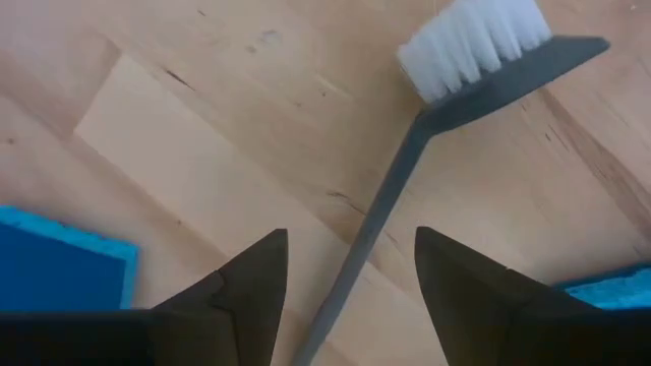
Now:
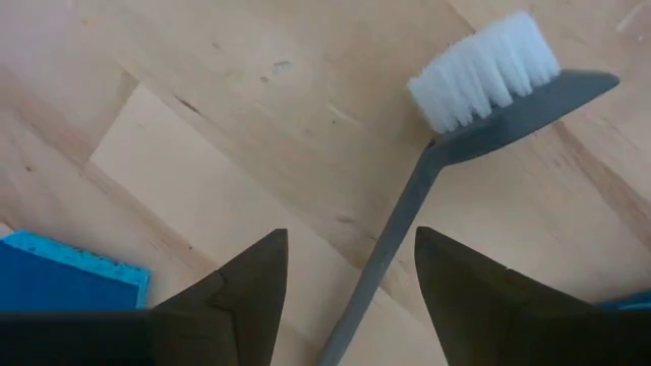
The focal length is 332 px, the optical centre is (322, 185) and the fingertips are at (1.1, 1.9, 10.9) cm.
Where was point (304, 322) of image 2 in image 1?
[293, 298]
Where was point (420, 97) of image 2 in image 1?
[408, 64]
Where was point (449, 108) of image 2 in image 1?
[437, 74]
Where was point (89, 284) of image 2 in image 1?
[75, 258]
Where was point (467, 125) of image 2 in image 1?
[456, 91]
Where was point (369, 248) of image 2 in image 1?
[357, 222]
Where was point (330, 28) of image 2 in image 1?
out of view
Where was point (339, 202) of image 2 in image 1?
[328, 176]
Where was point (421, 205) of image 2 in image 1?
[409, 176]
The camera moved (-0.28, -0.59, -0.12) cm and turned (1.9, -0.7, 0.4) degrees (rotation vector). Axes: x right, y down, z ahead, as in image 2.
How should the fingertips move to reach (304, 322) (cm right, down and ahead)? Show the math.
In image 1: (293, 298)
Lens distortion: small, but the shift is too small to rely on once the turn is undone
Depth ≈ 14.7 cm
Right of the camera = (x - centre x) × depth / focal length = (304 - 322) × 14.7 / 332 = -0.8 cm
Down from the camera = (y - centre y) × depth / focal length = (322 - 185) × 14.7 / 332 = 6.1 cm
From the fingertips = (right, down, depth) - fingertips = (-0.8, 6.1, 14.7) - (1.1, 1.9, 10.9) = (-1.9, 4.2, 3.8) cm
Is that point where the fingertips would close? no
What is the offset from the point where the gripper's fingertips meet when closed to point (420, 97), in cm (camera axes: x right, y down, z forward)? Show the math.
In image 1: (408, 64)
Lens distortion: small
Without the rotation = (408, 64) rotated by (-1.9, 0.7, -0.4) degrees = (411, 75)
Shift in y = 75 - 97 = -22 px
Pixels from centre = 75 - 185 = -110 px
Depth = (focal length × move down - pixels from centre × move ahead) / shift = (332 × (-0.59) - (-110) × (-0.12)) / (-22) = (-195.88 - 13.2) / (-22) = -209.08 / (-22) = 9.5 cm
Right of the camera = (x - centre x) × depth / focal length = (420 - 322) × 9.5 / 332 = 2.8 cm
Down from the camera = (y - centre y) × depth / focal length = (97 - 185) × 9.5 / 332 = -2.5 cm
From the fingertips = (right, down, depth) - fingertips = (2.8, -2.5, 9.5) - (1.1, 1.9, 10.9) = (1.7, -4.4, -1.4) cm
Is that point where the fingertips would close? no
